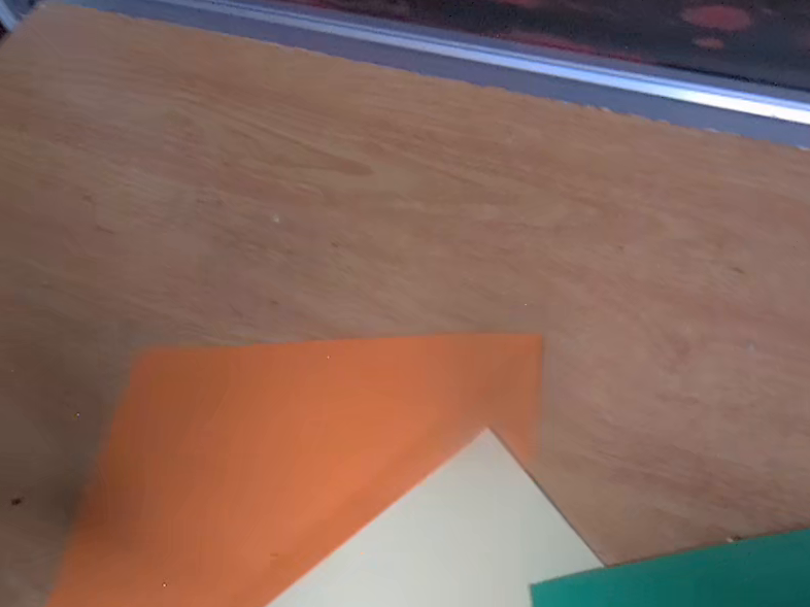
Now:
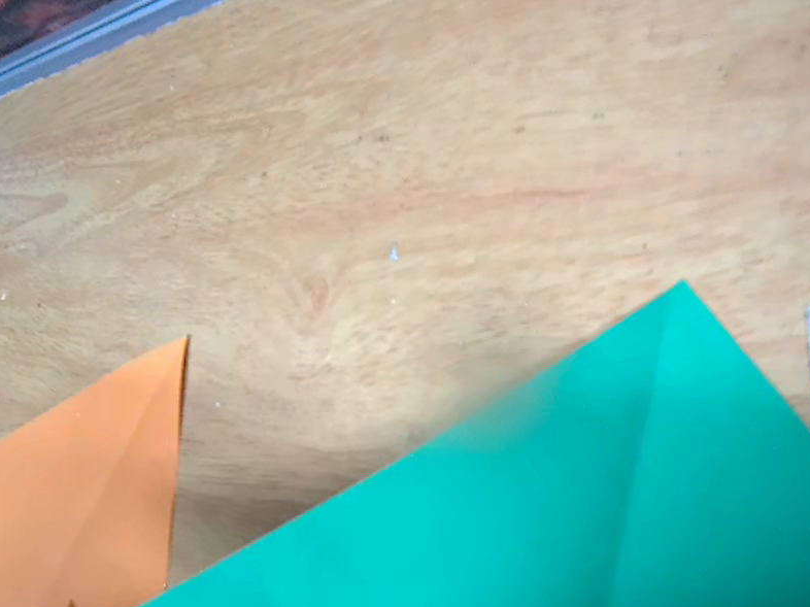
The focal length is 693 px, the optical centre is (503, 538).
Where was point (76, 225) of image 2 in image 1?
[383, 198]
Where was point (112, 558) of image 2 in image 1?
[460, 473]
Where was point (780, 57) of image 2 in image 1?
out of view
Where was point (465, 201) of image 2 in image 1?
out of view
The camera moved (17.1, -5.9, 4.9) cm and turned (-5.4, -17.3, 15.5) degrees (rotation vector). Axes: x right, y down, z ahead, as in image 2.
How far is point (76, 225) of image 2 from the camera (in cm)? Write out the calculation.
Match in image 1: (383, 198)
Lens distortion: small, but non-square pixels can throw off triangulation
Depth ≈ 27.9 cm
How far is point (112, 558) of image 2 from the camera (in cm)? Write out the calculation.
Match in image 1: (460, 473)
Lens distortion: small
Corrected for the turn = (460, 473) rotated by (5.4, 17.3, -15.5) degrees = (645, 390)
Parallax in x = 645 - 112 = 533 px
Pixels from centre = 645 - 503 = 142 px
Depth = (focal length * move right - pixels from centre * move ahead) / parallax = (693 * 17.1 - 142 * 4.9) / 533 = (11850.3 - 695.8) / 533 = 11154.5 / 533 = 20.9 cm
